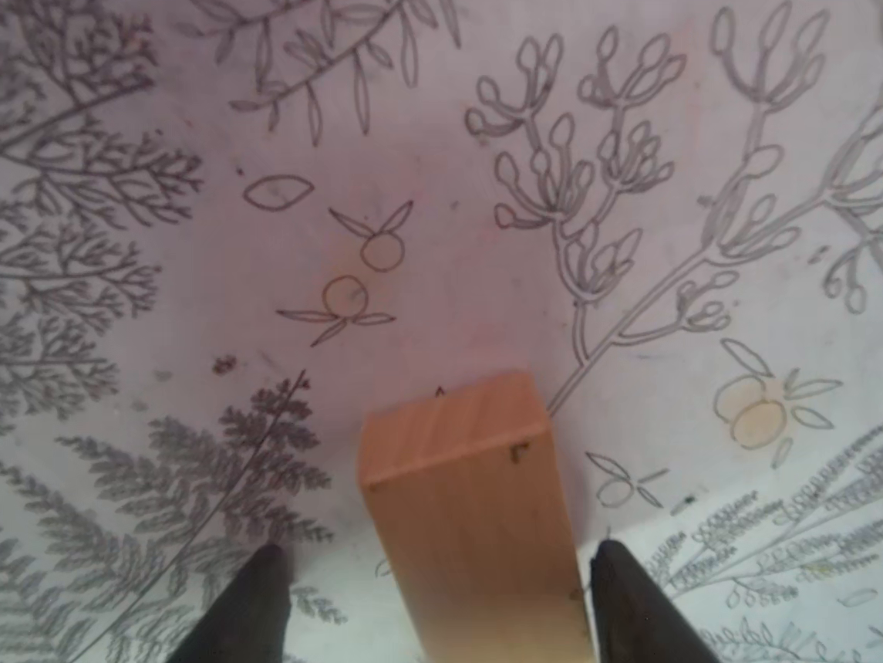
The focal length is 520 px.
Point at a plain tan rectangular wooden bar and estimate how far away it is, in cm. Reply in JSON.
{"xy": [460, 478], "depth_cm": 7.7}
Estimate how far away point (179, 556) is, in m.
0.098
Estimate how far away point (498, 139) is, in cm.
7.7
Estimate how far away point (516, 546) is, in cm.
8.3
